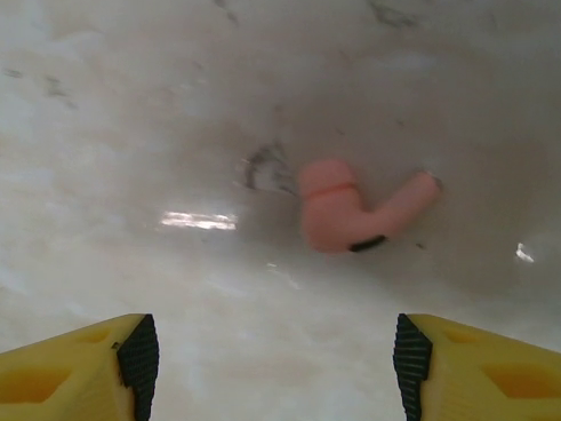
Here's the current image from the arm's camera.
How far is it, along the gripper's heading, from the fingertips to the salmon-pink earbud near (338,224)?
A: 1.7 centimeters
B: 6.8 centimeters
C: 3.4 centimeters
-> A
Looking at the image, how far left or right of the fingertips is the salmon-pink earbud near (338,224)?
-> right: 1.4 centimeters
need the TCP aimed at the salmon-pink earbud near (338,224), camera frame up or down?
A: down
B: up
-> B
